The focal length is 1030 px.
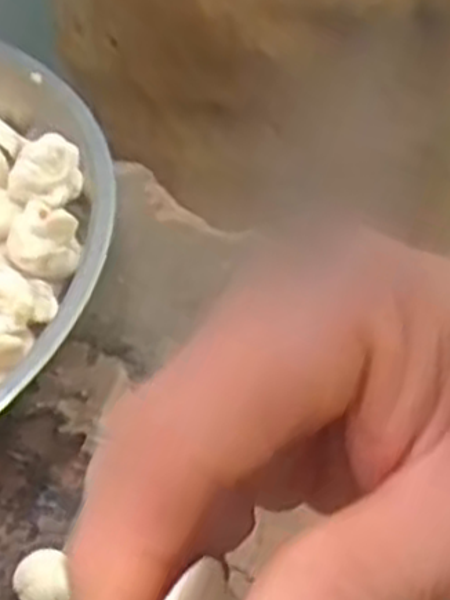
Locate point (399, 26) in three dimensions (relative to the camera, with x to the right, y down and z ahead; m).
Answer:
(0.091, -0.141, 0.567)

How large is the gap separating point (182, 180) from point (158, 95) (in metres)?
0.058

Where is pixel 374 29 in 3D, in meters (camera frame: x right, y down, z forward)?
(0.077, -0.139, 0.562)

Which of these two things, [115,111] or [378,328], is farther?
[115,111]

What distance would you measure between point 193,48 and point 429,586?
0.467m

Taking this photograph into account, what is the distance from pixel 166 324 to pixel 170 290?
0.018m

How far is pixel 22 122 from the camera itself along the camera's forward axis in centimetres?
43.9

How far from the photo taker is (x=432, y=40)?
58.7 cm

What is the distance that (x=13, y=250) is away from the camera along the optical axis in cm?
36.7

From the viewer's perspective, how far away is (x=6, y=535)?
315 millimetres

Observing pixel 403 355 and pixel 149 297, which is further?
pixel 149 297

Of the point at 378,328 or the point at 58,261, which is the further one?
the point at 58,261

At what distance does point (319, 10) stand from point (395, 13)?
0.042 meters

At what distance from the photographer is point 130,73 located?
605 mm

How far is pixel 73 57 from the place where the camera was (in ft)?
2.044

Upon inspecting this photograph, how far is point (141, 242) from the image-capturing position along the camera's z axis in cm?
41.0

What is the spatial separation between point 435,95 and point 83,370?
1.134 ft

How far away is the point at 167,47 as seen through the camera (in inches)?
22.86

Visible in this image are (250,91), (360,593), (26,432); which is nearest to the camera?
(360,593)

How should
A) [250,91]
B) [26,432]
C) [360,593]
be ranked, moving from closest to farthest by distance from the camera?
[360,593]
[26,432]
[250,91]

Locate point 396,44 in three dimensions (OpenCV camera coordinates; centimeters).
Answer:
(9.2, -13.5, 57.8)

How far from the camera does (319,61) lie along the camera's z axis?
0.573 metres

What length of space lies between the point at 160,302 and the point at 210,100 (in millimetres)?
241
